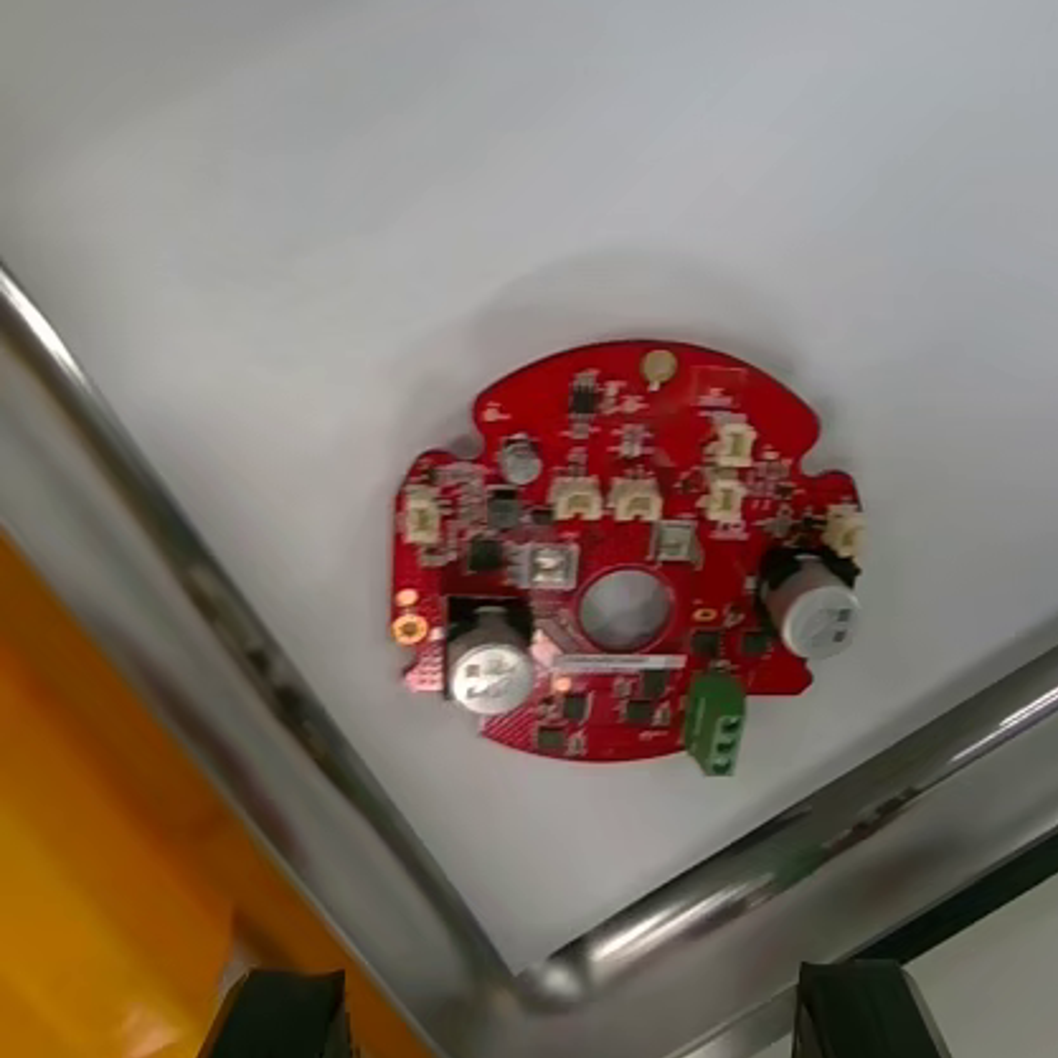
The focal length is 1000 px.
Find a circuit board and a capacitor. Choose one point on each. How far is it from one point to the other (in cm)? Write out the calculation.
Circuit board: pixel (691, 473), depth ≈ 18.6 cm
Capacitor: pixel (813, 615), depth ≈ 18.5 cm
Gap in the image plane ≈ 3.5 cm
Depth gap = 18.6 - 18.5 = 0.1 cm
Straight-line distance = √(gap in the image plane² + depth gap²) = √(3.5² + 0.1²) = 3.5 cm
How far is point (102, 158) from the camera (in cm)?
16.7
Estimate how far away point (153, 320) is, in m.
0.17
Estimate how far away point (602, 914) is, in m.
0.23
